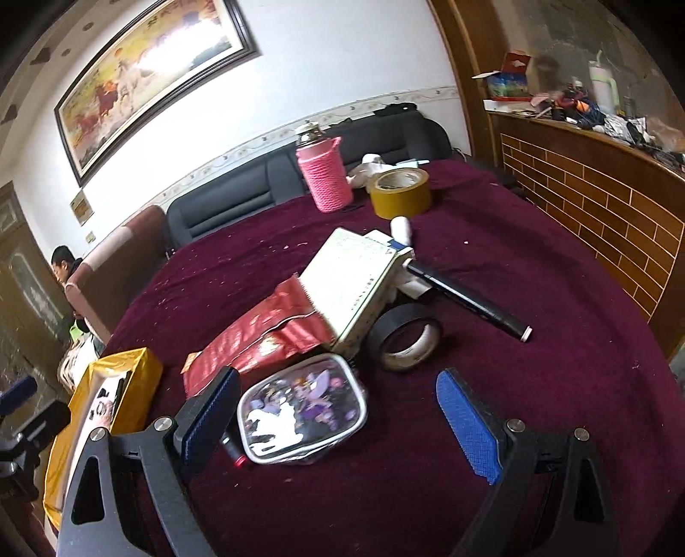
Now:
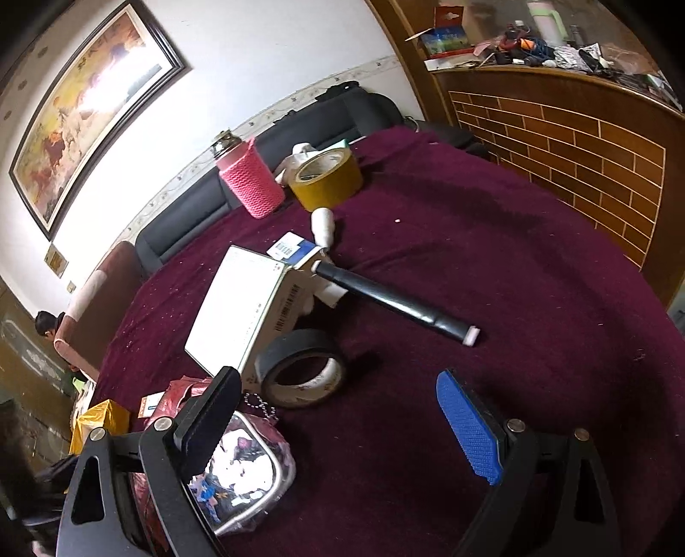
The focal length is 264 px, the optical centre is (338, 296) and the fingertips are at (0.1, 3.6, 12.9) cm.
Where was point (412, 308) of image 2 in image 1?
[486, 308]
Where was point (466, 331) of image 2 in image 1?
[523, 331]
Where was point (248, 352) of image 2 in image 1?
[356, 318]
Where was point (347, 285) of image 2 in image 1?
[435, 282]
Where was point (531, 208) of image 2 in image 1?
[571, 253]
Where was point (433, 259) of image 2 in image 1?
[495, 277]
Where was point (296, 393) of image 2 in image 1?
[392, 358]
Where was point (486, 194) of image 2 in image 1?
[537, 235]
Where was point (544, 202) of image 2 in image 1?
[580, 250]
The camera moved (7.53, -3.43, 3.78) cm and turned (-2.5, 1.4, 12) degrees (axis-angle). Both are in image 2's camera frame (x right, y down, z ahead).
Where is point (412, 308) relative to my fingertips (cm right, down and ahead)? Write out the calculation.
In image 1: (486, 308)
Lens distortion: too large to triangulate
Depth: about 17.7 cm
Right of the camera: about 5.1 cm
Down from the camera: about 0.9 cm
Offset = (right, down, depth) - fingertips = (5.1, 0.9, 17.7) - (0.1, 3.6, 12.9) = (5.0, -2.7, 4.8) cm
Is that point where the fingertips would close? no
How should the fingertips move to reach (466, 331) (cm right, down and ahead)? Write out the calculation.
In image 1: (523, 331)
Lens distortion: too large to triangulate
Depth: about 15.0 cm
Right of the camera: about 7.9 cm
Down from the camera: about 2.2 cm
Offset = (right, down, depth) - fingertips = (7.9, 2.2, 15.0) - (0.1, 3.6, 12.9) = (7.8, -1.4, 2.1) cm
Is that point where the fingertips would close? no
